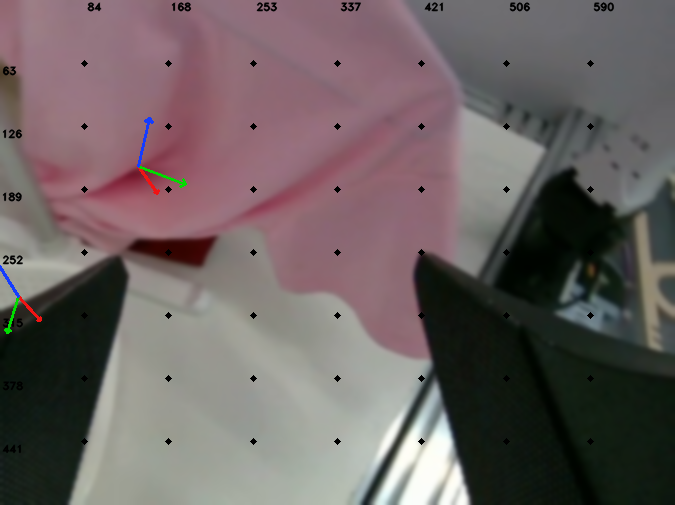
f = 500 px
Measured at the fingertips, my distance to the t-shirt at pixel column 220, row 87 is 227 mm.
